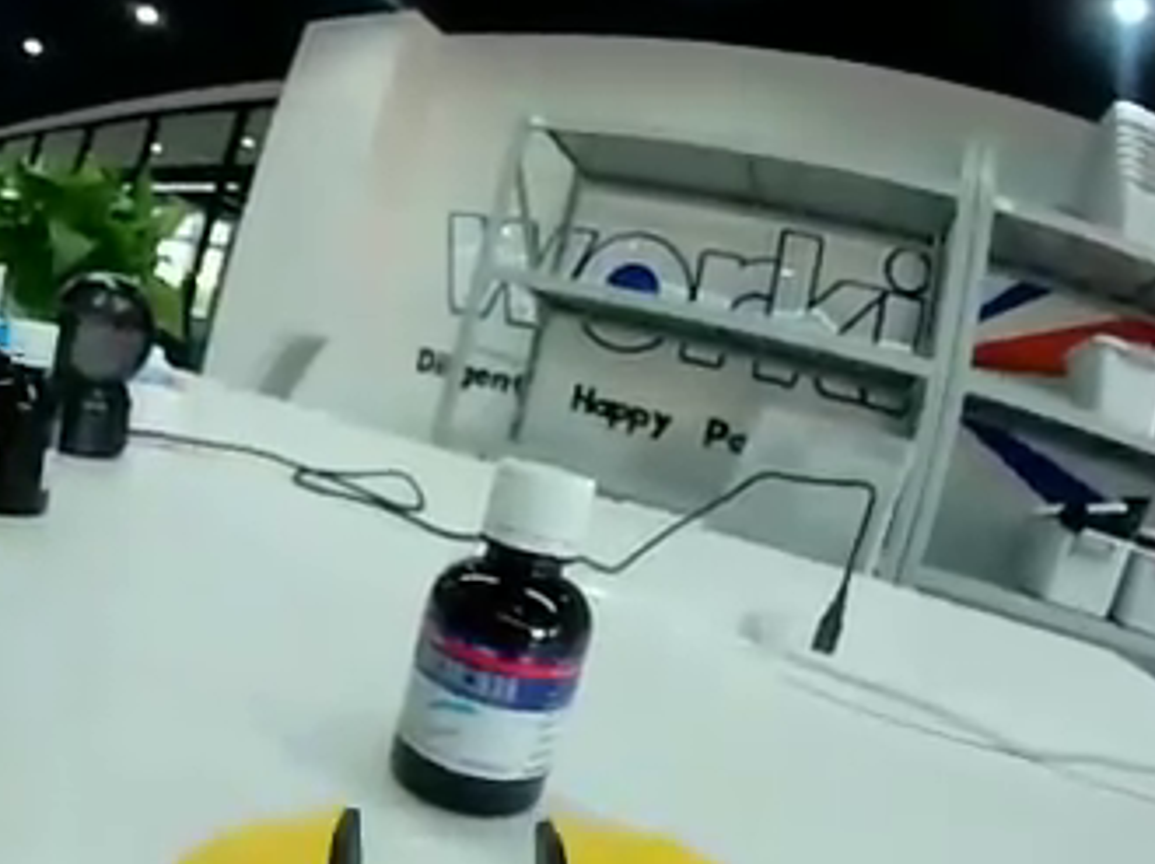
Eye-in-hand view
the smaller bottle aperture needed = 0.046 m
